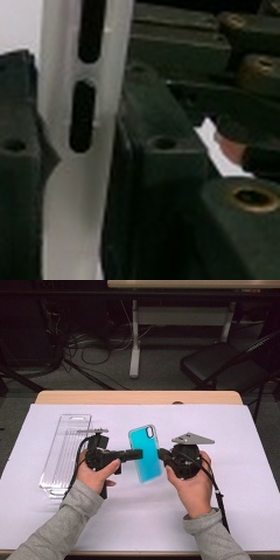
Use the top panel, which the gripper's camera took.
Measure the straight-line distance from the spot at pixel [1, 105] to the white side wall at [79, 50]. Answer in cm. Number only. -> 1.7
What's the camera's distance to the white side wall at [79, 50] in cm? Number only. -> 8.7
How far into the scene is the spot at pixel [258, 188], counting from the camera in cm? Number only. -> 8.2
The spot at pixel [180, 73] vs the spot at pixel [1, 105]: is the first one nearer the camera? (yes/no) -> No
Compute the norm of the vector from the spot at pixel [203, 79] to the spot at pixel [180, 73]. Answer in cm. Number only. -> 0.7
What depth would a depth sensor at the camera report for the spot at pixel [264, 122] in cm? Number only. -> 18.2
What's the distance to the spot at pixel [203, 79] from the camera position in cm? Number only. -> 18.1
